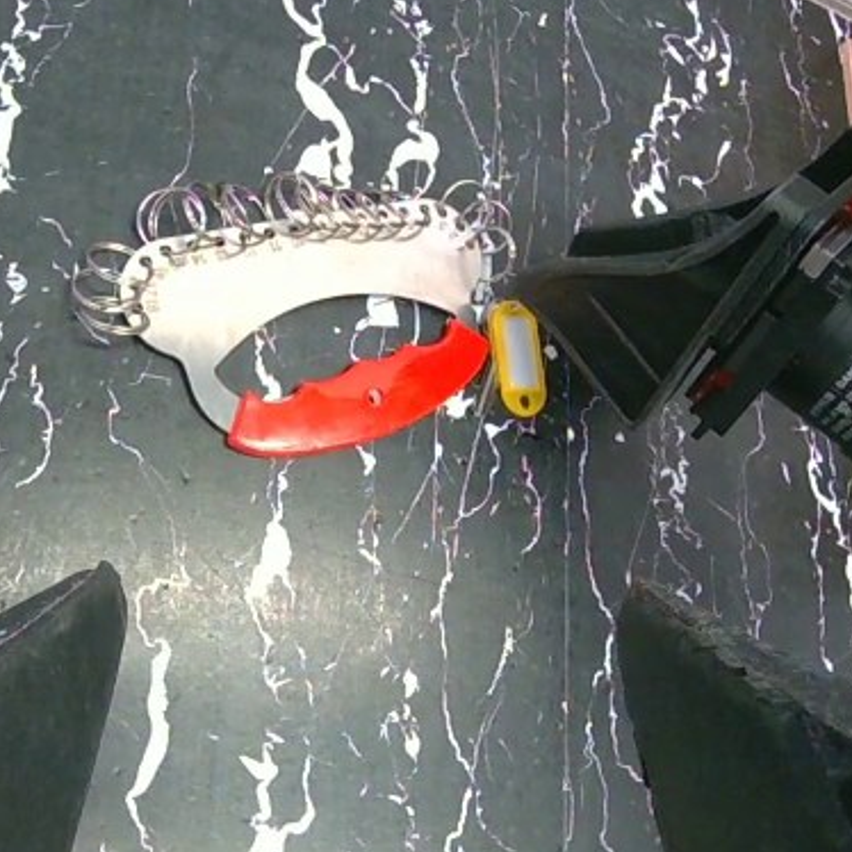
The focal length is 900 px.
| the long red key located at (x=361, y=399) distance from fingertips (m) | 0.189 |
